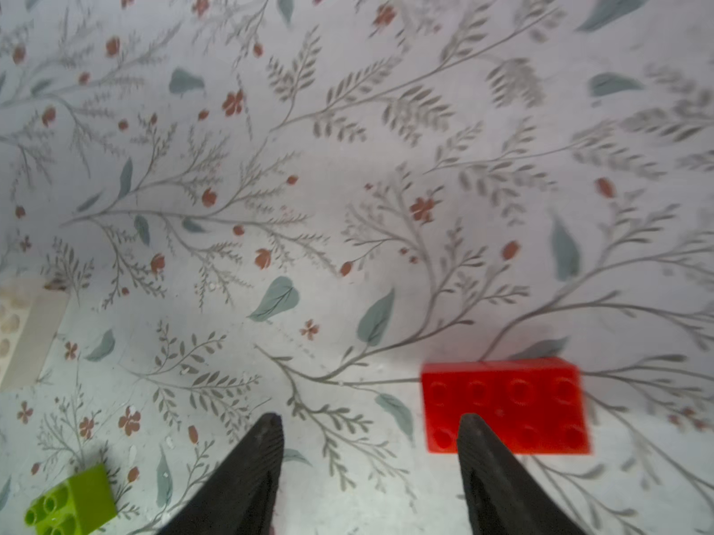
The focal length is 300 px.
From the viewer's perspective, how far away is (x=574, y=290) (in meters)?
0.136

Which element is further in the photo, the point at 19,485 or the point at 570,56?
the point at 19,485

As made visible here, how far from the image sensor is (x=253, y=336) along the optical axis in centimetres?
18.0

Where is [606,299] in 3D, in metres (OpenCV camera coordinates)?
(0.114, 0.014, 0.132)

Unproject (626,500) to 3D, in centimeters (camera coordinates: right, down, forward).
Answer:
(11.4, 9.2, 12.4)

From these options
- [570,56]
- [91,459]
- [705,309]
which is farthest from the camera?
[91,459]

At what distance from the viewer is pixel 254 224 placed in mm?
187

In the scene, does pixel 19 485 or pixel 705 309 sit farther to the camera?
pixel 19 485

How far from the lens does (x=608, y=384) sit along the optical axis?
129 millimetres

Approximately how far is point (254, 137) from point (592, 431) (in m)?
0.233

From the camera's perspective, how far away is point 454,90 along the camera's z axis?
6.33 inches

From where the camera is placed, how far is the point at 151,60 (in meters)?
0.226

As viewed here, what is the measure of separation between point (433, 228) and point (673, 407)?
4.88 inches

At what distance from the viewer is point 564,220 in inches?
5.50

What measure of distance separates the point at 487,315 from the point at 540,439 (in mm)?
51

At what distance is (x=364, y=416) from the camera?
157 millimetres

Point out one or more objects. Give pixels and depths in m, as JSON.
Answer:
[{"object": "cream-white brick", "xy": [14, 333], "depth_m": 0.207}, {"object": "red oblong brick", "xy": [505, 402], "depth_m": 0.120}]

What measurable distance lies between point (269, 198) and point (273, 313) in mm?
66
